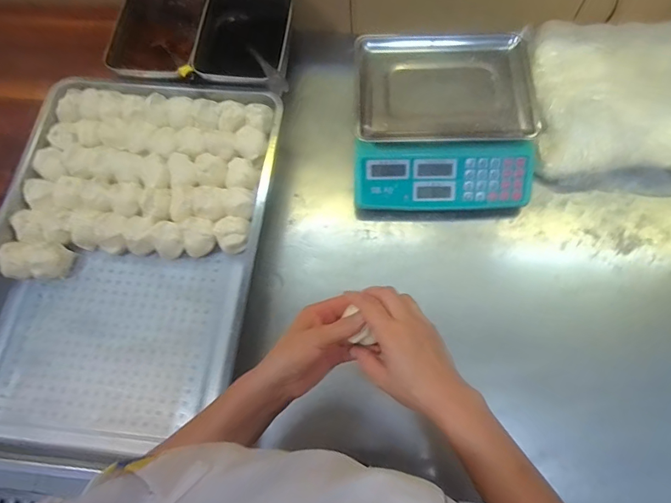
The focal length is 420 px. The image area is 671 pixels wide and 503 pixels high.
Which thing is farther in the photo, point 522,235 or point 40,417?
point 522,235

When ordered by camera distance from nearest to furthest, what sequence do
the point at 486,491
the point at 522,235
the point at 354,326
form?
the point at 486,491
the point at 354,326
the point at 522,235

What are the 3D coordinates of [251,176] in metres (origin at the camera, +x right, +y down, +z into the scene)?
(-0.122, -0.111, 0.632)

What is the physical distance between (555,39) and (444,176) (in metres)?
0.342

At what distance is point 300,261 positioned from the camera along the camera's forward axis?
656 mm

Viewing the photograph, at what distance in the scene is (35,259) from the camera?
0.610 meters

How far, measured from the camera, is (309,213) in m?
0.678

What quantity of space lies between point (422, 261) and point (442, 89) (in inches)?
10.52

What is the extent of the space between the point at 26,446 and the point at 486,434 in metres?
0.540

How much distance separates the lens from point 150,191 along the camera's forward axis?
633 millimetres

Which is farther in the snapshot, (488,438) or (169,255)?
(169,255)

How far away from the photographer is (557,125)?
0.675 m

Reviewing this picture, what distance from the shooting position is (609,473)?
54.7 centimetres

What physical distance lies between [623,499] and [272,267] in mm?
579

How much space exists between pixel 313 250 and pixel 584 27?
0.610 metres

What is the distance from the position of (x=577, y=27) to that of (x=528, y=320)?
51.7cm

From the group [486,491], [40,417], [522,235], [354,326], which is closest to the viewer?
[486,491]

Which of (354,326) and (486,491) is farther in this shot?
(354,326)

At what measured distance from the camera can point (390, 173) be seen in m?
0.634

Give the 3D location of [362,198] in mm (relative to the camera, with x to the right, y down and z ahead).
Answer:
(43, -82, 646)

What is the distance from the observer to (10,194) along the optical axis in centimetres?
64.9

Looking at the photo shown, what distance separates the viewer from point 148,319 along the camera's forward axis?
61.0 cm

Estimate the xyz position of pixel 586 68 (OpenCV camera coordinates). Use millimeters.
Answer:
(425, -309, 691)
